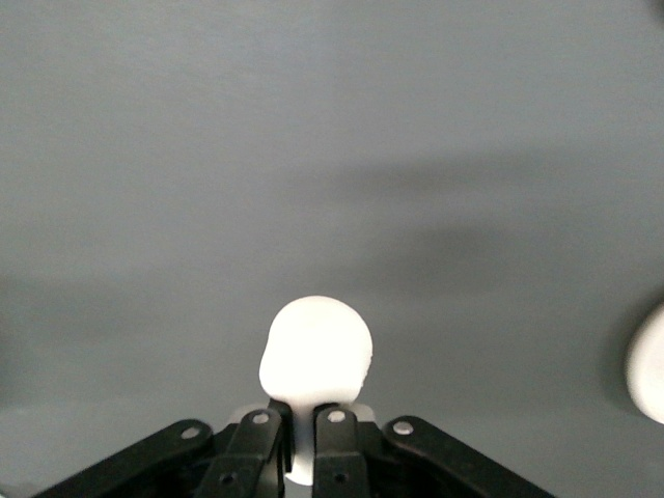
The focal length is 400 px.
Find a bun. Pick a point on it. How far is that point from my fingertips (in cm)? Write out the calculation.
Where the fingertips would meet: at (310, 405), depth ≈ 16.4 cm
Bun: at (316, 349), depth ≈ 13.3 cm
Forward = object depth - fingertip depth = 13.3 - 16.4 = -3.1 cm
Right of the fingertips ≈ 0.4 cm
Down from the fingertips ≈ -3.1 cm
Straight-line distance = √(forward² + right² + down²) = √((-3.1)² + 0.4² + (-3.1)²) = 4.4 cm
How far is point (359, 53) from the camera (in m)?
0.323
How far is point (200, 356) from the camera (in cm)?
42.5
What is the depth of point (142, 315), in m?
0.405
